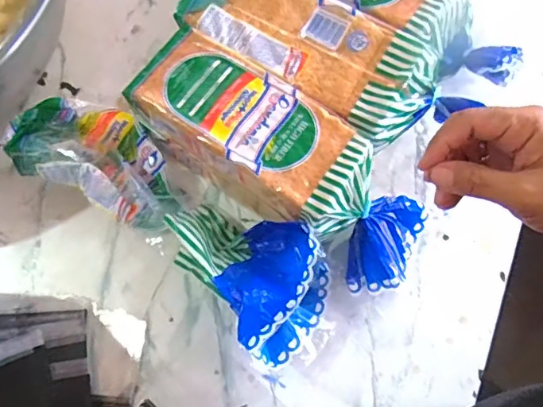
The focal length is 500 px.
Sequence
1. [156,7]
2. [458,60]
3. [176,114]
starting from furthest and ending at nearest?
1. [156,7]
2. [458,60]
3. [176,114]

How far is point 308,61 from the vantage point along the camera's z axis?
55.0cm

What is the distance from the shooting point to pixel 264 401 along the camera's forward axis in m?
0.527

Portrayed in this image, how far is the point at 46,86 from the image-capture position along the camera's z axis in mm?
664

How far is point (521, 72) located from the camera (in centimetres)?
59.1

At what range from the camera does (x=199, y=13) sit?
0.571 metres

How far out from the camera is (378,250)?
1.740ft

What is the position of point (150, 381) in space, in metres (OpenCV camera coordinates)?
(-0.127, 0.187, 0.533)

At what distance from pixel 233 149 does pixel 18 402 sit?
1.104 feet

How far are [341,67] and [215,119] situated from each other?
148 millimetres

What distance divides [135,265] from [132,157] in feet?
0.429

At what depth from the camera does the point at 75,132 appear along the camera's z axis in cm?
60.1

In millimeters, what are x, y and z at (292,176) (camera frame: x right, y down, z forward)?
(21, -27, 497)

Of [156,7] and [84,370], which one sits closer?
[84,370]

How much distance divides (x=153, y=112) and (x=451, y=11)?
1.186 ft

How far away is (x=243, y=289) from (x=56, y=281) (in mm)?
226

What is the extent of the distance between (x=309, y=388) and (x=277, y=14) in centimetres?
41.0

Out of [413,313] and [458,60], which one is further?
[458,60]

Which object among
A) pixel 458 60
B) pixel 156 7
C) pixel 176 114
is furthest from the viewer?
pixel 156 7

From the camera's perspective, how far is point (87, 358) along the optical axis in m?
0.539

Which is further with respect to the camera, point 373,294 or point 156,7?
point 156,7

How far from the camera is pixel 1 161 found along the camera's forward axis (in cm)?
62.9

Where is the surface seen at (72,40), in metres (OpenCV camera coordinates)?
(-0.270, -0.222, 0.696)
